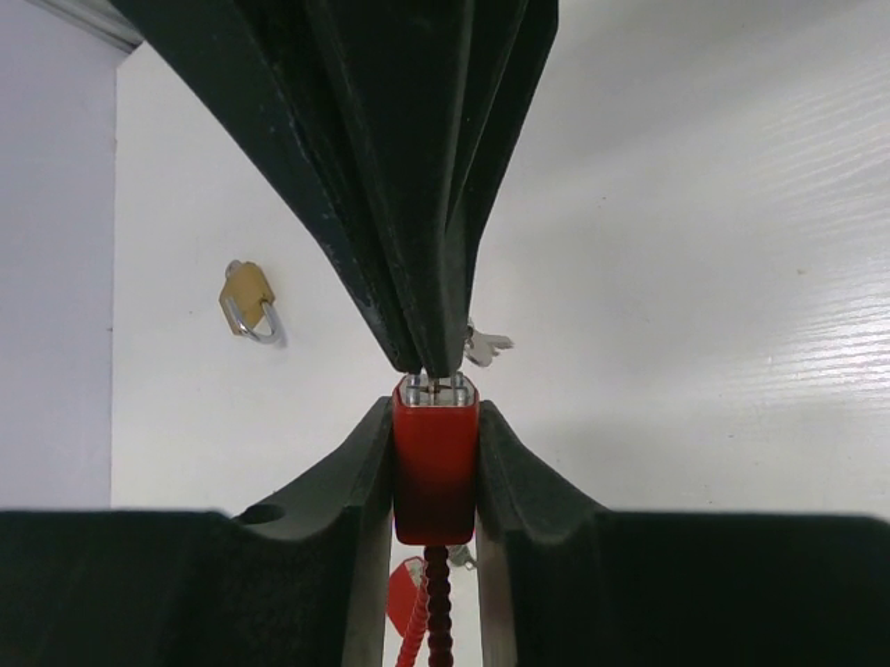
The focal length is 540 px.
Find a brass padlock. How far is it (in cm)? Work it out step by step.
Pixel: (245, 298)
Opposite edges: (221, 305), (274, 298)
Size in pixels = √((274 - 221)² + (305 - 298)²) = 53 px
Actual size ≈ 4.3 cm
Distance = focal length · actual size / size in pixels = 540 · 4.3 / 53 = 43.8 cm
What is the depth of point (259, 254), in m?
0.456
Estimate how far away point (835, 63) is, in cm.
23.3
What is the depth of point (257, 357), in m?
0.443
